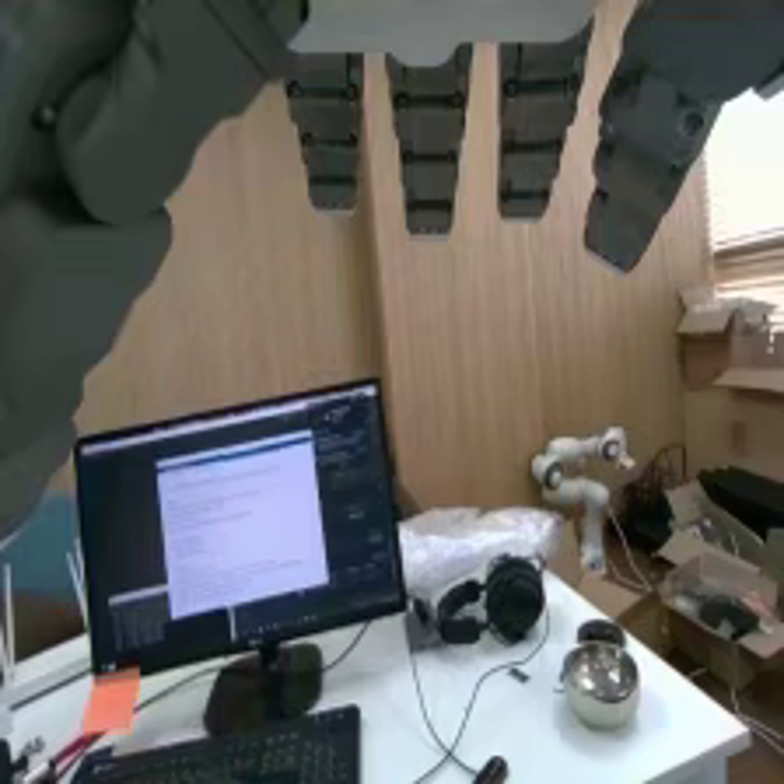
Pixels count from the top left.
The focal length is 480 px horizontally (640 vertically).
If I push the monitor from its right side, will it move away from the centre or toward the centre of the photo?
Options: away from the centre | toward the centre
away from the centre
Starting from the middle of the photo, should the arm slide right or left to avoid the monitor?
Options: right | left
right
